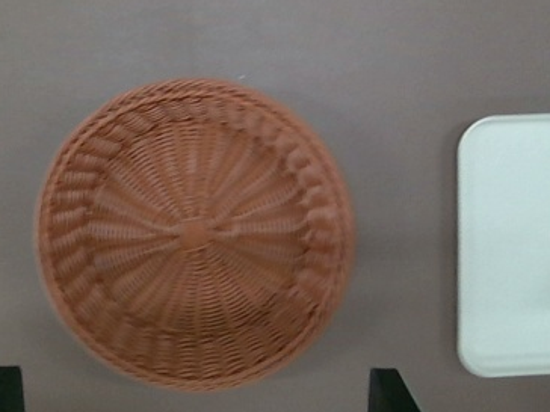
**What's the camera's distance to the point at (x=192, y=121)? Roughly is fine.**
around 56cm

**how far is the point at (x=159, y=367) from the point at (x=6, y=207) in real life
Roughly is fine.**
around 22cm

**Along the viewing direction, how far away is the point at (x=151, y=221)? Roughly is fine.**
around 58cm

